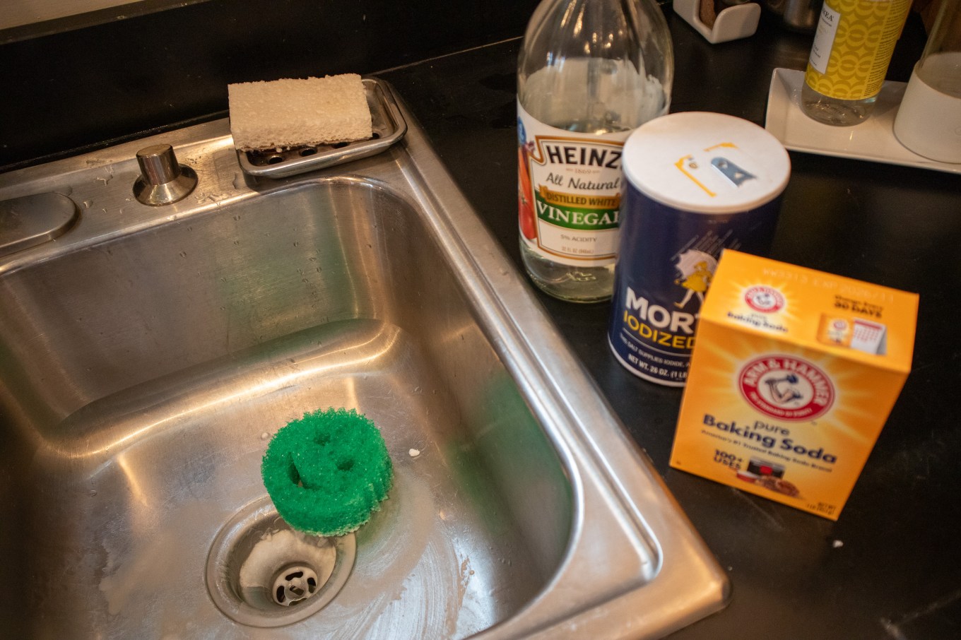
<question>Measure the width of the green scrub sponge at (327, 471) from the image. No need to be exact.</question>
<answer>about 9cm</answer>
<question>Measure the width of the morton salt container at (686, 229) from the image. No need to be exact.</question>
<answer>about 8cm</answer>
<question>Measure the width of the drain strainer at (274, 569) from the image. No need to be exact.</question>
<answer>about 10cm</answer>
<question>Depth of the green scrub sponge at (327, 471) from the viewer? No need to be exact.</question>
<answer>about 75cm</answer>
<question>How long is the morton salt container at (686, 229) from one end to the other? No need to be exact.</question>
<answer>about 14cm</answer>
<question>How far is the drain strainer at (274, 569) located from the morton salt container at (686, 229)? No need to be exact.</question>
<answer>about 42cm</answer>
